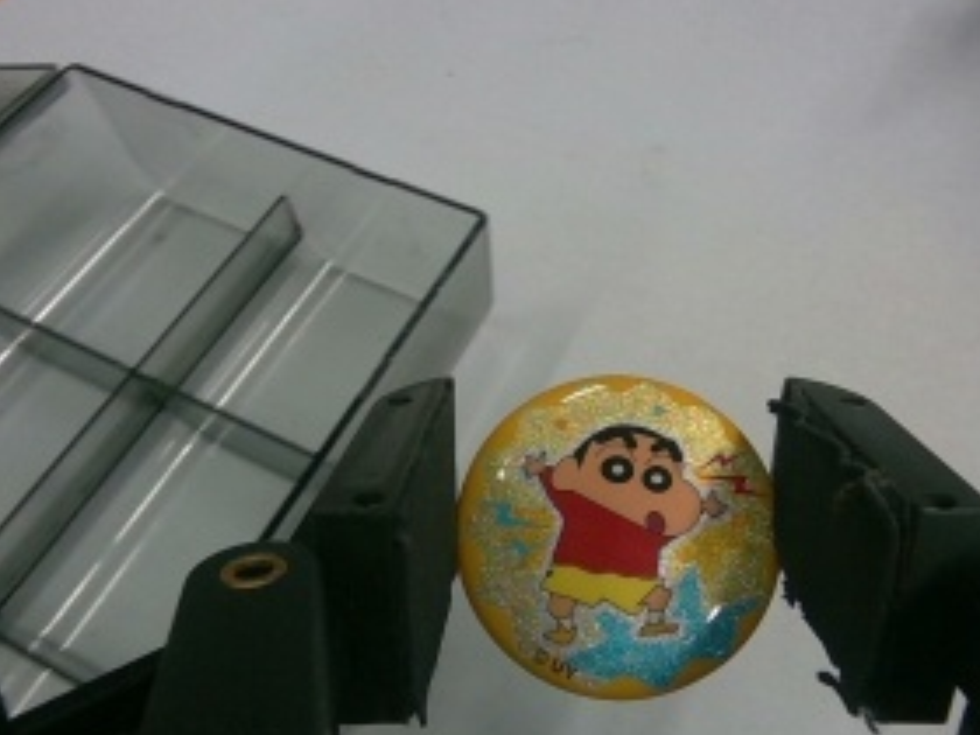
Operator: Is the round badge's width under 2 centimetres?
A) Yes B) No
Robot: B)
